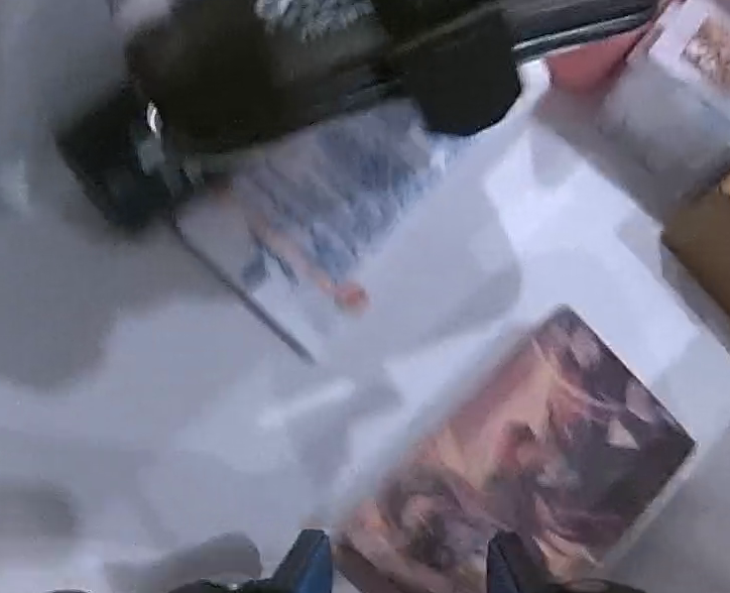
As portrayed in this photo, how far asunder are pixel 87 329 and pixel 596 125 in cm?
15.9

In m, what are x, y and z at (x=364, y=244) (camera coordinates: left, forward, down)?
(0.000, 0.200, -0.014)

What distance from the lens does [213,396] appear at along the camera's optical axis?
19.1cm

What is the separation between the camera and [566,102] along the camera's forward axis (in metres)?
0.23

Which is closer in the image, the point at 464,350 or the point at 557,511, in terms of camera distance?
the point at 557,511

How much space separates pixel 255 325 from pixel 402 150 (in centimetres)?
6.0

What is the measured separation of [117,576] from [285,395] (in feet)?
0.21

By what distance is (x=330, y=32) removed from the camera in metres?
0.11

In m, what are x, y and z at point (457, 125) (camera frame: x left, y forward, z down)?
(-0.015, 0.123, -0.028)

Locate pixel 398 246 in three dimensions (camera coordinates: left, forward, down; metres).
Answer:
(-0.009, 0.206, -0.014)

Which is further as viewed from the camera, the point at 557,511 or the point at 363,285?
the point at 363,285

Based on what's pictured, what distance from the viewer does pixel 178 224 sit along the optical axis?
195mm

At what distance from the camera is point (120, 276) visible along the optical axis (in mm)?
199

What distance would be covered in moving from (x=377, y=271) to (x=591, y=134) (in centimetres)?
8.1

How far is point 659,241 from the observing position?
0.709 ft

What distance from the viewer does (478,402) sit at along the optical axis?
17.8 cm

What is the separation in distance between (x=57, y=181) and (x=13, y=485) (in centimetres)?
8.6

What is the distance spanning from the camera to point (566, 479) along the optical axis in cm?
17.2

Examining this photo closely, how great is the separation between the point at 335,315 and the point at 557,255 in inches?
2.63

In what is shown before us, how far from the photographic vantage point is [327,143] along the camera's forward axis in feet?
0.64
